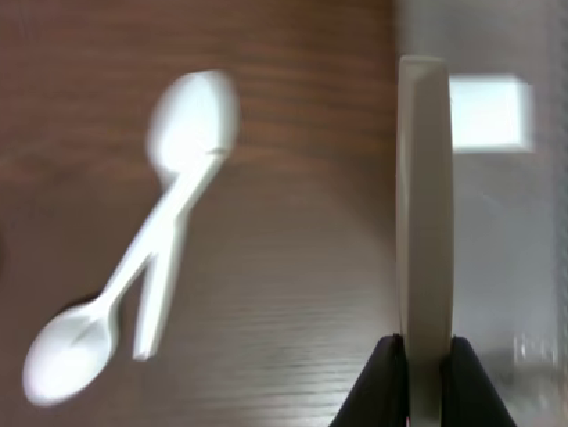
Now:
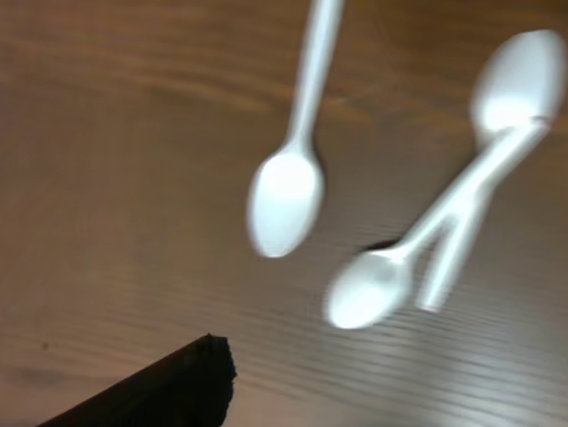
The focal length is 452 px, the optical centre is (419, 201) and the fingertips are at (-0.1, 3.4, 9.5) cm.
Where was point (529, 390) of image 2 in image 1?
[275, 410]
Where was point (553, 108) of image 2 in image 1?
[230, 140]
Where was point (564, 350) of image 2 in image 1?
[299, 362]
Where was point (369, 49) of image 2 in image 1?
[25, 106]
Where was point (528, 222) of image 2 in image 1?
[231, 246]
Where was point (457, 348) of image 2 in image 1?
[188, 388]
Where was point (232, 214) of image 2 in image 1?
out of view
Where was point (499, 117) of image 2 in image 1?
[177, 155]
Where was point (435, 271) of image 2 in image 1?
[144, 313]
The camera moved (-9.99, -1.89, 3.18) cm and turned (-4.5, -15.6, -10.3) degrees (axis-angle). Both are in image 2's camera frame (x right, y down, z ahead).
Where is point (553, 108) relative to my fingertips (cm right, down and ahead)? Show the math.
In image 1: (230, 140)
Lens distortion: small
With the camera's turn undone = (230, 140) rotated by (4.5, 15.6, 10.3) degrees = (376, 88)
Disparity in x = 376 - 553 = -177 px
Pixels from centre = 376 - 419 = -43 px
Depth = (focal length * move right - pixels from centre * move ahead) / disparity = (452 * (-9.99) - (-43) * 3.18) / (-177) = (-4515.48 - (-136.74)) / (-177) = -4378.74 / (-177) = 24.7 cm
Right of the camera = (x - centre x) * depth / focal length = (553 - 419) * 24.7 / 452 = 7.3 cm
Down from the camera = (y - centre y) * depth / focal length = (108 - 201) * 24.7 / 452 = -5.1 cm
From the fingertips = (right, down, depth) - fingertips = (7.3, -5.1, 24.7) - (-0.1, 3.4, 9.5) = (7.4, -8.5, 15.2) cm
If I closed now, would that point be between the fingertips? no
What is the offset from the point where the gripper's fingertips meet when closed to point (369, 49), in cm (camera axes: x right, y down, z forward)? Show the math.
In image 1: (25, 106)
Lens distortion: small
With the camera's turn undone = (25, 106) rotated by (4.5, 15.6, 10.3) degrees = (219, 37)
Disparity in x = 219 - 369 = -150 px
Pixels from centre = 219 - 419 = -200 px
Depth = (focal length * move right - pixels from centre * move ahead) / disparity = (452 * (-9.99) - (-200) * 3.18) / (-150) = (-4515.48 - (-636)) / (-150) = -3879.48 / (-150) = 25.9 cm
Right of the camera = (x - centre x) * depth / focal length = (369 - 419) * 25.9 / 452 = -2.9 cm
Down from the camera = (y - centre y) * depth / focal length = (49 - 201) * 25.9 / 452 = -8.7 cm
From the fingertips = (right, down, depth) - fingertips = (-2.9, -8.7, 25.9) - (-0.1, 3.4, 9.5) = (-2.8, -12.1, 16.4) cm
If I closed now, would that point be between the fingertips? no
